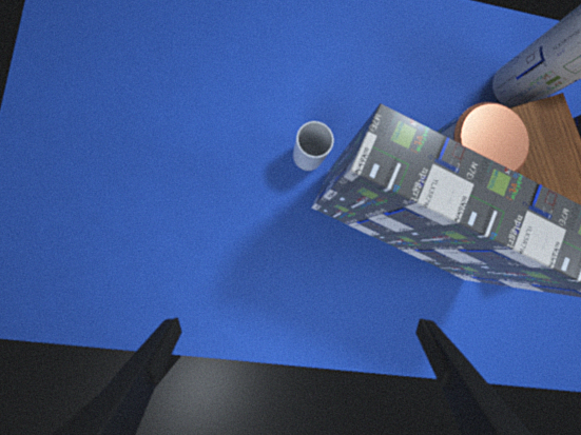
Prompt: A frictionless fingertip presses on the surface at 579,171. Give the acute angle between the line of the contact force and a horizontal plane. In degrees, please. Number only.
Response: 90

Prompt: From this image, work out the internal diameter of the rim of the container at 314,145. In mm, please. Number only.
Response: 36

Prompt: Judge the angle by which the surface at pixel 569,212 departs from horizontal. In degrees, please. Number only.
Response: 0

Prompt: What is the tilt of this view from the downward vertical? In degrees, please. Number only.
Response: 8

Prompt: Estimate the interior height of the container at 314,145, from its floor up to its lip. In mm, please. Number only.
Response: 48

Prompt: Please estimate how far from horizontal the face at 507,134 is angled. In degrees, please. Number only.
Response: 0

